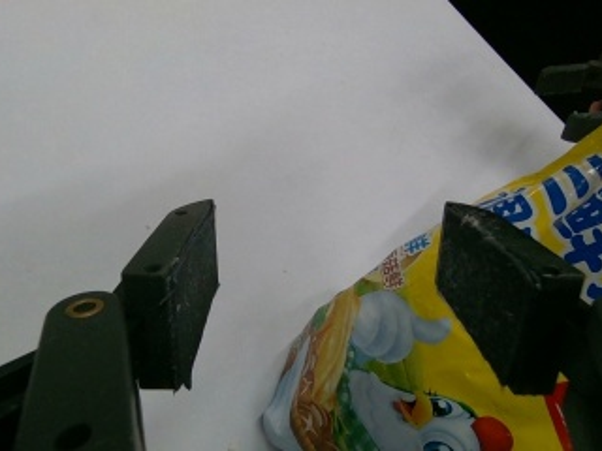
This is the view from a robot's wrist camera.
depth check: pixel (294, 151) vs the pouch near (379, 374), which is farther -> pixel (294, 151)
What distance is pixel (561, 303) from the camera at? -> 7.0 cm
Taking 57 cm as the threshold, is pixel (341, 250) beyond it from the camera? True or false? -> false
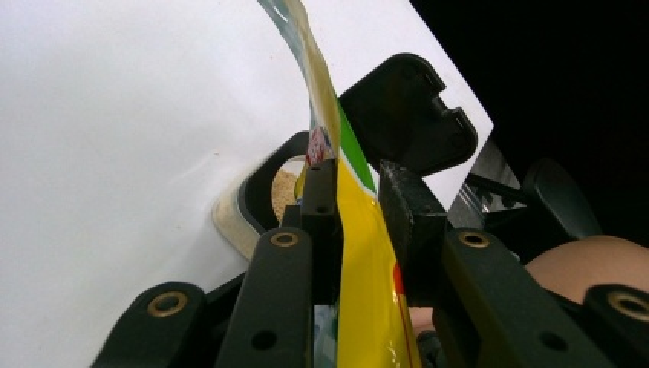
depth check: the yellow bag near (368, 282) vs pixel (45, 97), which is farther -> pixel (45, 97)
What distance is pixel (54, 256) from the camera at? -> 20.1 cm
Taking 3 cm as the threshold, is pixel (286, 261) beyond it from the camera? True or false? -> true
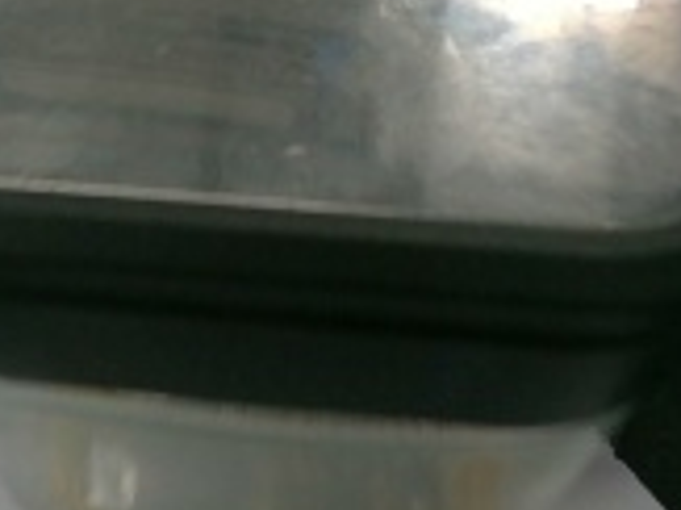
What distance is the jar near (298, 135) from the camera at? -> 6.5 cm
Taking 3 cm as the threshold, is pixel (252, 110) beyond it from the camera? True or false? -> true
